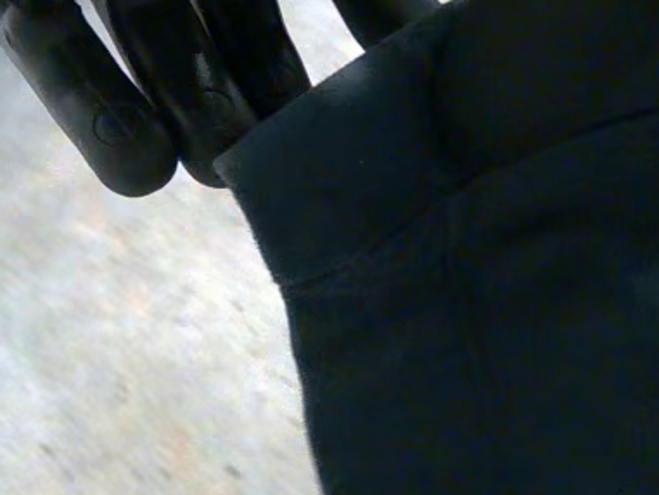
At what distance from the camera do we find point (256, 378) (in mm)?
609

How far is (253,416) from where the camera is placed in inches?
23.26

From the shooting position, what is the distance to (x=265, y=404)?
59.4 centimetres

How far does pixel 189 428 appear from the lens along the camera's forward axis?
0.60m

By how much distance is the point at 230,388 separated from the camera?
1.994 feet
